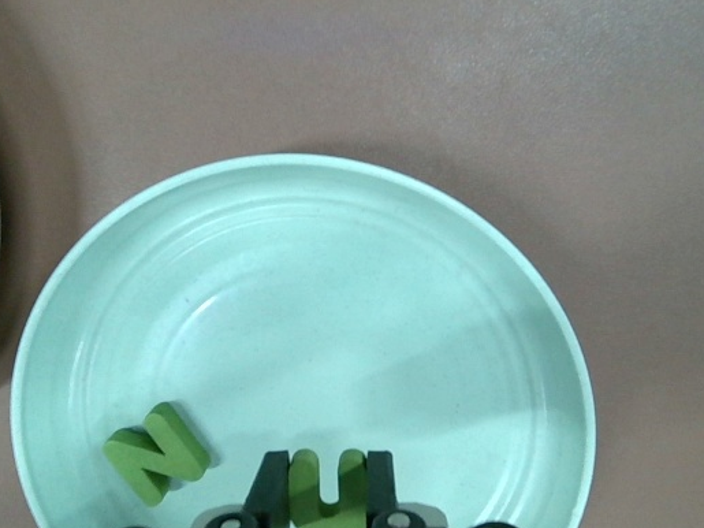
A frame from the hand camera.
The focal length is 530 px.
<question>How much distance separates the camera from point (x=517, y=230) (inches)?</question>
<answer>7.4 inches</answer>
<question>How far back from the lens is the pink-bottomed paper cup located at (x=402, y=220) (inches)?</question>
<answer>No pink-bottomed paper cup visible</answer>
